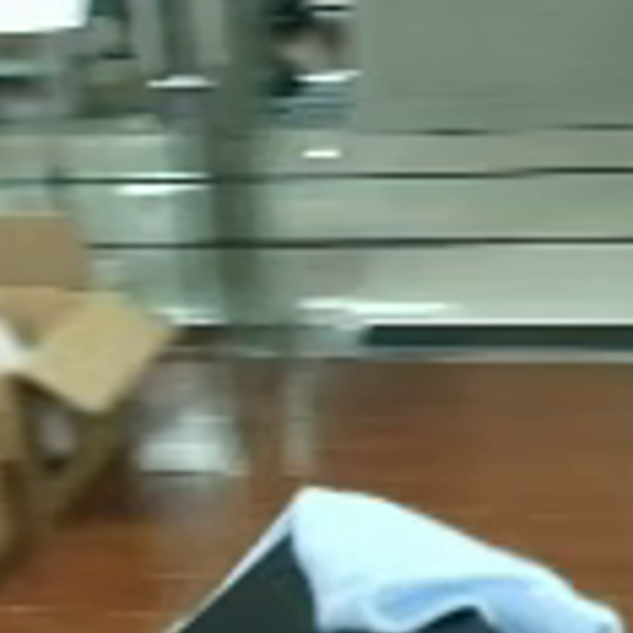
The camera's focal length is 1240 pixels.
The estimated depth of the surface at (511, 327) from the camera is 99 cm.
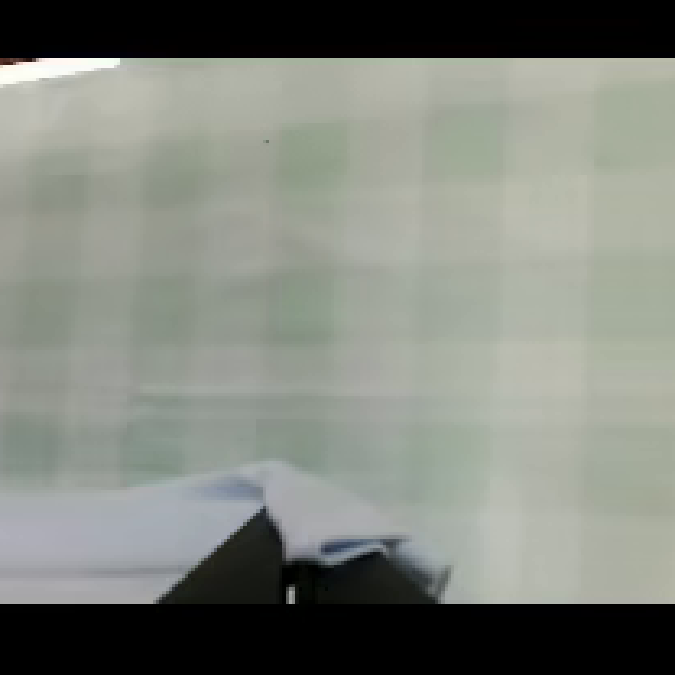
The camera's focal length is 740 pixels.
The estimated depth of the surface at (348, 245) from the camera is 38 cm.
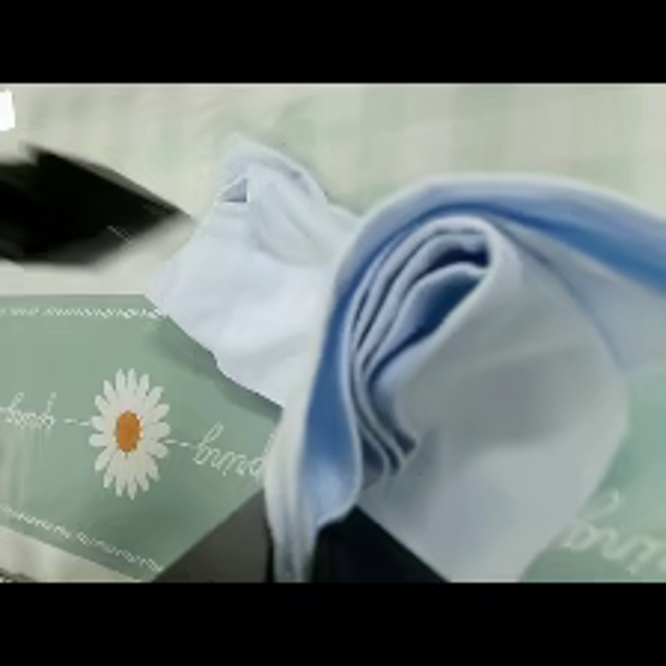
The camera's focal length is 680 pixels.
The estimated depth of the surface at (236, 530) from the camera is 16 cm.
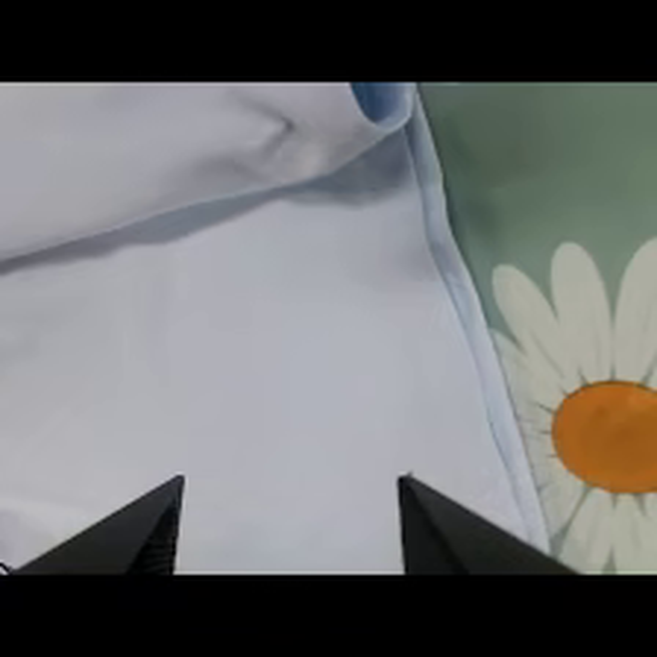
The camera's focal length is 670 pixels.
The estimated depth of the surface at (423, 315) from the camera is 22 cm.
